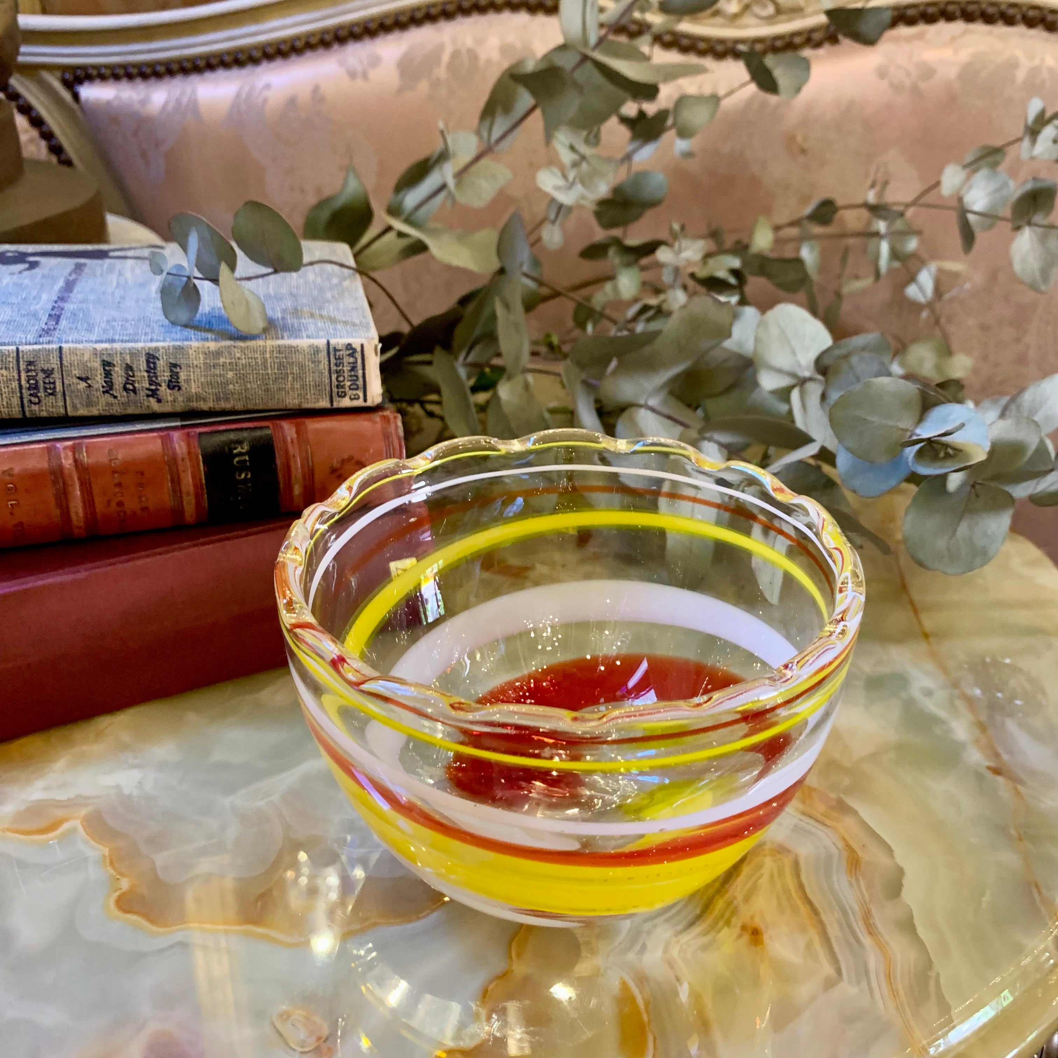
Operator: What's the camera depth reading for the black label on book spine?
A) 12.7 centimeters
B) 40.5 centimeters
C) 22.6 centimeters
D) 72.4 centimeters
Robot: B
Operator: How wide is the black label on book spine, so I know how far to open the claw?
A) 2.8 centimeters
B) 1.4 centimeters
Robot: A
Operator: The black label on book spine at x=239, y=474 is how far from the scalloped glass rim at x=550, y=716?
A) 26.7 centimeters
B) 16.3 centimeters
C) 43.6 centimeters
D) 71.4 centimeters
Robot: B
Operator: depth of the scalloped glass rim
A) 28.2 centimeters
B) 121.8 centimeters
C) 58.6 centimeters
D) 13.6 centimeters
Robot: A
